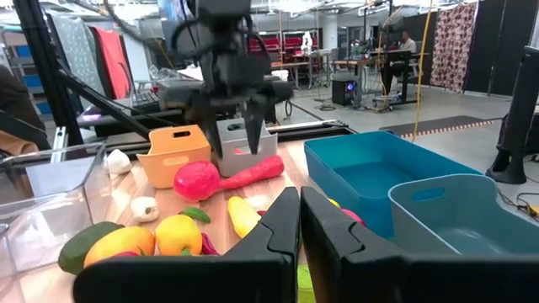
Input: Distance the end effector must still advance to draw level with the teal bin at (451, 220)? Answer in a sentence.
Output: Only counting the approach direction, the teal bin at (451, 220) is forward of the fingertip plane by 0.210 metres.
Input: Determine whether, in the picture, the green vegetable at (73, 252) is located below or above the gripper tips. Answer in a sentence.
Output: The green vegetable at (73, 252) appears below the gripper tips in the picture.
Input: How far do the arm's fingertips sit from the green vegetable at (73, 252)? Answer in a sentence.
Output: The Euclidean distance from the gripper fingertips to the green vegetable at (73, 252) is 0.324 metres.
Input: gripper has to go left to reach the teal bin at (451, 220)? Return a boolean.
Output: False
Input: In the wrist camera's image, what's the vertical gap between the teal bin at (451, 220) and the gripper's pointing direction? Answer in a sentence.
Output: For the arm to point straight at the teal bin at (451, 220), its up/down shift in the gripper's own frame is 0.153 metres down.
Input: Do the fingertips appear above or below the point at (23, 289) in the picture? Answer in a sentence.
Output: The fingertips appear above the point at (23, 289) in the picture.
